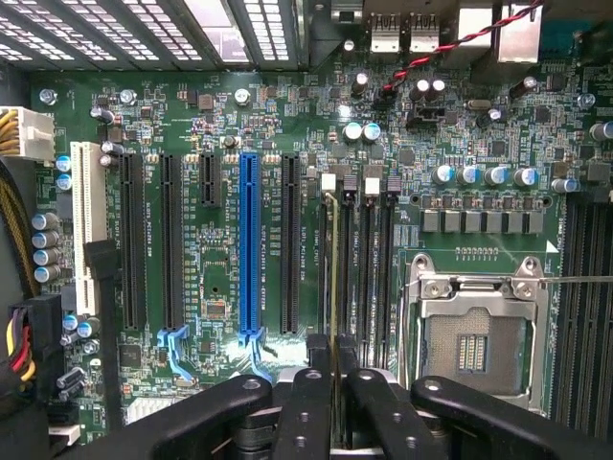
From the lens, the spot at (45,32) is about 15.1 centimeters away.
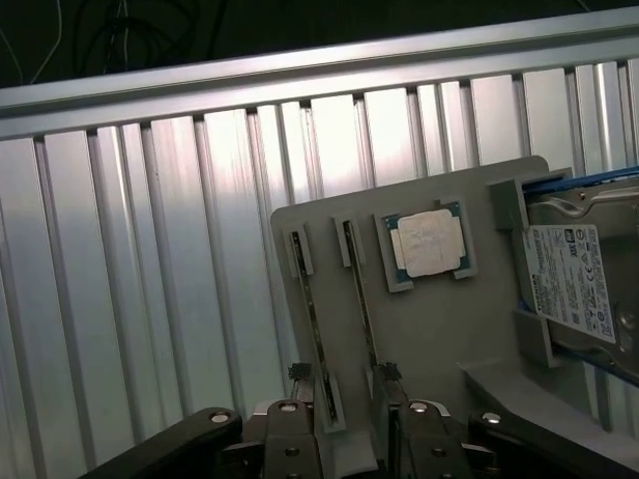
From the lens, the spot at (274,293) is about 30.4 centimeters away.
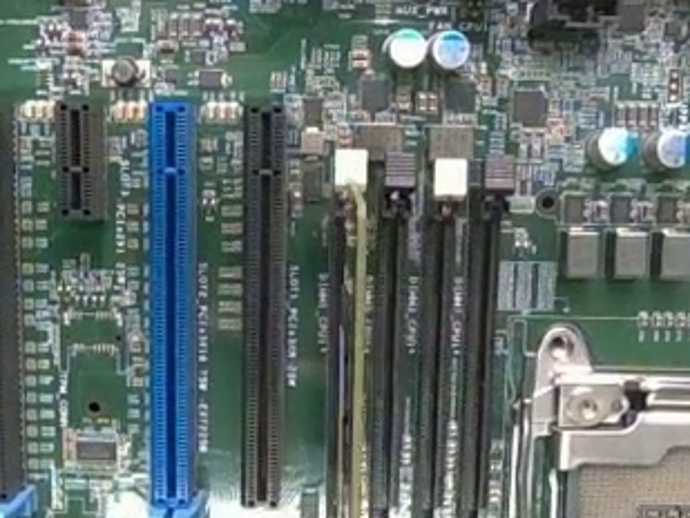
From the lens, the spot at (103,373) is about 20.3 centimeters away.
